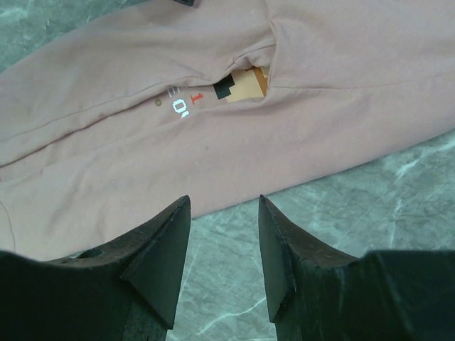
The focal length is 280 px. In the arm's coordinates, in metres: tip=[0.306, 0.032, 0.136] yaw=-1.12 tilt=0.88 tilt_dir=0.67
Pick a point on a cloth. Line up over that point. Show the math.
Cloth: pixel (125, 118)
Going straight down, the gripper lands at: (262, 185)
Gap right in the image ≈ -0.150 m
Gap up in the image ≈ 0.071 m
Image right, in the arm's axes = (cos(yaw), sin(yaw)) = (cos(-1.12), sin(-1.12)) = (0.436, -0.900)
Image up, in the arm's axes = (-sin(yaw), cos(yaw)) = (0.900, 0.436)
Move = gap right · image right + gap up · image up = -0.150 · (0.436, -0.900) + 0.071 · (0.900, 0.436) = (-0.002, 0.166) m
Target = tip + move = (0.306, 0.032) + (-0.002, 0.166) = (0.304, 0.198) m
Length of the move = √((-0.002)² + 0.166²) = 0.166 m
Lined up already (within 0.02 m)? 0.166 ≥ 0.02, so no
